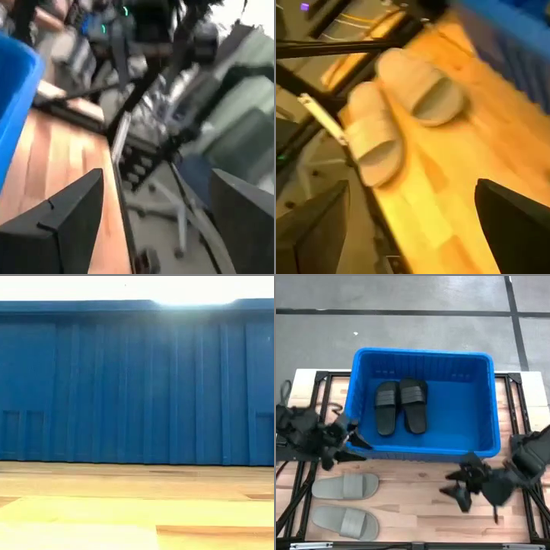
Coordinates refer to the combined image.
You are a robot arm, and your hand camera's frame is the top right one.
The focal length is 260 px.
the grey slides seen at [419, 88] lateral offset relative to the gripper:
0.041 m right
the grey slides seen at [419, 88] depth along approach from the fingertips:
0.386 m
